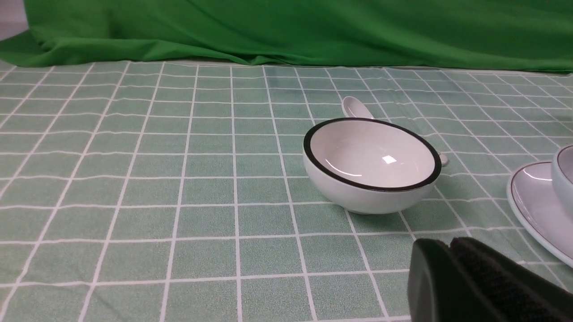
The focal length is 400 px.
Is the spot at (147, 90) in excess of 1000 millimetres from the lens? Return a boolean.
False
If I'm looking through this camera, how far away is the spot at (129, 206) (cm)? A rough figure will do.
Somewhere near 34 centimetres.
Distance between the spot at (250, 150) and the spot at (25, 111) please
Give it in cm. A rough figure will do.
Close to 25 centimetres.
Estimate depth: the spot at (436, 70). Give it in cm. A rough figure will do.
66 centimetres, roughly.
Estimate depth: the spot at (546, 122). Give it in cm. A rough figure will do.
54 centimetres, roughly.
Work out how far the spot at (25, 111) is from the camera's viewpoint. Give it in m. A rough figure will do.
The camera is 0.45 metres from the spot at (25, 111).
